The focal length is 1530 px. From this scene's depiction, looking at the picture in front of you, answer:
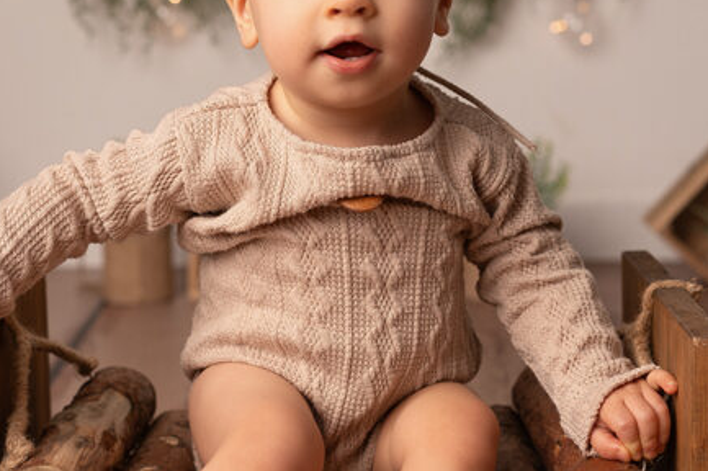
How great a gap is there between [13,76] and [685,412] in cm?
198

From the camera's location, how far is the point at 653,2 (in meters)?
2.87

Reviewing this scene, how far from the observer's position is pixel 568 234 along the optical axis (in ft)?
9.64

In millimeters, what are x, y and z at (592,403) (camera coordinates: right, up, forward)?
(188, -132, 1210)

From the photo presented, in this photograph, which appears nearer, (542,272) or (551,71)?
(542,272)

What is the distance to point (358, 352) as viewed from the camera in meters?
1.27

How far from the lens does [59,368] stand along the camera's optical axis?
83.6 inches

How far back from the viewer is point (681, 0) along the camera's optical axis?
9.42ft

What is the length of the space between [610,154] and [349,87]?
5.87ft

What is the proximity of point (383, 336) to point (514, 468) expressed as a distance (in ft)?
0.55

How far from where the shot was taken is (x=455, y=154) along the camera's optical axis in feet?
4.31

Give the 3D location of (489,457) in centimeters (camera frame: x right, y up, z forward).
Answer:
(11, -18, 122)

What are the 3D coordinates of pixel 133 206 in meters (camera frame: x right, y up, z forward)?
(-0.18, 0.02, 1.27)

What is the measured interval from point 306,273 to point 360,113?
0.46 ft

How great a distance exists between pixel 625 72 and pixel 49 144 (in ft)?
3.59

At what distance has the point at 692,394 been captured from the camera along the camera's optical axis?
111 centimetres

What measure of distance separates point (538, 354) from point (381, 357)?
0.45 ft

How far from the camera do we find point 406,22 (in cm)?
118

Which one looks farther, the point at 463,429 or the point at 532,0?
the point at 532,0

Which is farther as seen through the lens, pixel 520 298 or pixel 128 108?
pixel 128 108

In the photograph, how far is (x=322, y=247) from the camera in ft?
4.17
